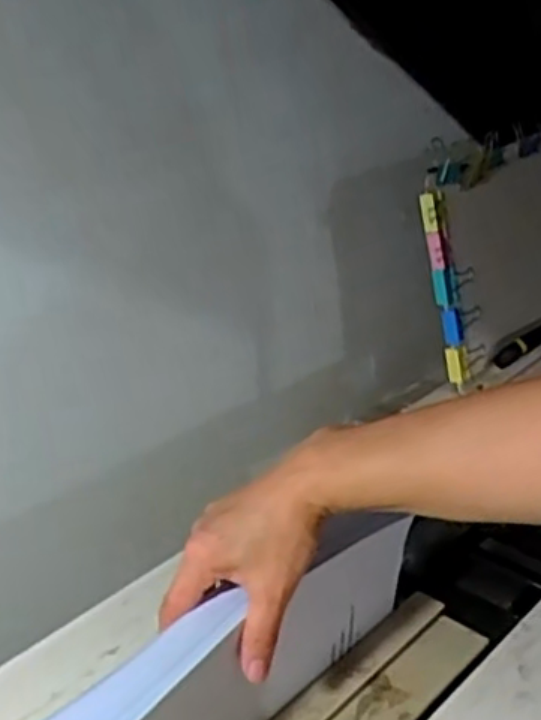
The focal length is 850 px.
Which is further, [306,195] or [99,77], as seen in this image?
[306,195]

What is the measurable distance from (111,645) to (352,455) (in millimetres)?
291

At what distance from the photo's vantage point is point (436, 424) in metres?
0.466

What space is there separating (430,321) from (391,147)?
28.3 cm

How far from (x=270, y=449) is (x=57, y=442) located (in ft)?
1.015

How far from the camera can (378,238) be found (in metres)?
1.312

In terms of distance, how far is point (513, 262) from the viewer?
105.5cm

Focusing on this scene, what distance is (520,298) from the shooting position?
106.3cm

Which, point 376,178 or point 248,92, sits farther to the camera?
point 376,178

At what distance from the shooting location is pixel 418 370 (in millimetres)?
1361

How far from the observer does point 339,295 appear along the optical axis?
1.312 meters

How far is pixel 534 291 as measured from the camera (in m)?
1.082

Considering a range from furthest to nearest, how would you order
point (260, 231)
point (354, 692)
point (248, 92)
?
1. point (260, 231)
2. point (248, 92)
3. point (354, 692)

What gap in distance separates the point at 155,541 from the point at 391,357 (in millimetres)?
474

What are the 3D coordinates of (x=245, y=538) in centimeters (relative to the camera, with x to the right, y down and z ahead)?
(-1.5, 10.4, 49.4)

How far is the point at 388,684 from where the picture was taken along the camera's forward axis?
1.931 feet

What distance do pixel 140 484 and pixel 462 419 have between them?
73.0 centimetres

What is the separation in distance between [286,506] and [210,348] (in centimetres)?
76.6

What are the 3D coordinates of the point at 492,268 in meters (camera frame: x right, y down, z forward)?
(0.266, -0.109, 1.023)

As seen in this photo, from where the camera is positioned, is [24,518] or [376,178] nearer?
[24,518]

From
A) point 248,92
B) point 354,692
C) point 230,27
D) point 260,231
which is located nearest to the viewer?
point 354,692

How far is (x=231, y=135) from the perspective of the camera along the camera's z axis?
1.097 meters

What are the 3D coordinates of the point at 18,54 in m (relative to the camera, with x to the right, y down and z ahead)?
(-0.265, -0.321, 0.926)
